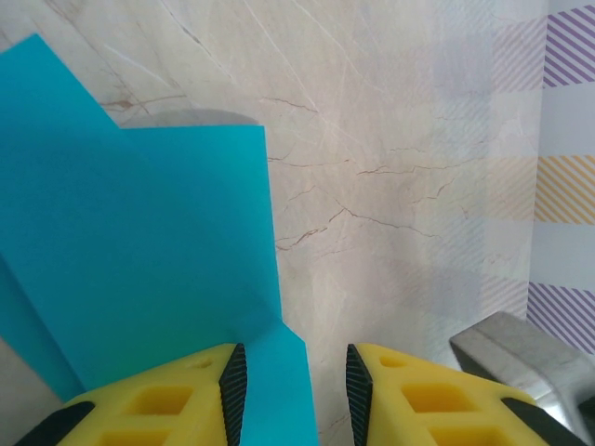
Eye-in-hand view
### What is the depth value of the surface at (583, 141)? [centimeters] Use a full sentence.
The depth of the surface at (583, 141) is 45.5cm.

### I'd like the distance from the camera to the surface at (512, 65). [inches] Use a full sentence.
The distance between the lens and the surface at (512, 65) is 11.9in.

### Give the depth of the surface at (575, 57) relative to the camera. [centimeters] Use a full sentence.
In this image, the depth of the surface at (575, 57) is roughly 44.7cm.

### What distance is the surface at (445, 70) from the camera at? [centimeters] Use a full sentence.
Relative to the camera, the surface at (445, 70) sits at a depth of 19.5cm.

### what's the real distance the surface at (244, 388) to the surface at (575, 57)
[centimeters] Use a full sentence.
The direct distance between the surface at (244, 388) and the surface at (575, 57) works out to 56.4cm.

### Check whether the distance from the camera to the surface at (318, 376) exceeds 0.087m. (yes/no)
Yes.

